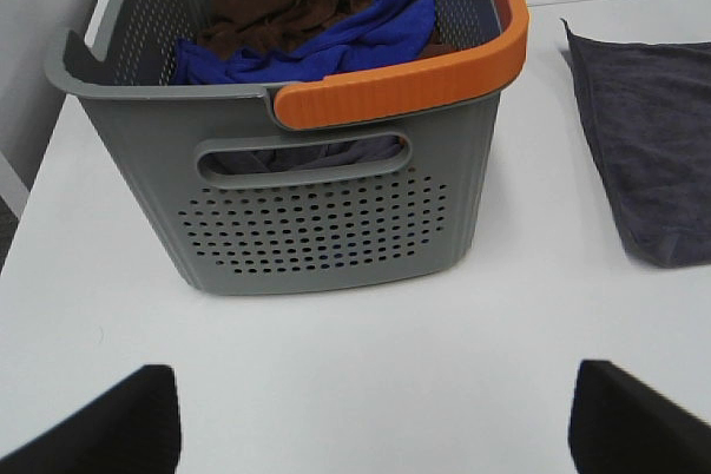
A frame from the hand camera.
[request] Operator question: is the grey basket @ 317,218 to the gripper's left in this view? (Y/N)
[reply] Y
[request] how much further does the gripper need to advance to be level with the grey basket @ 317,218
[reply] 25.0 centimetres
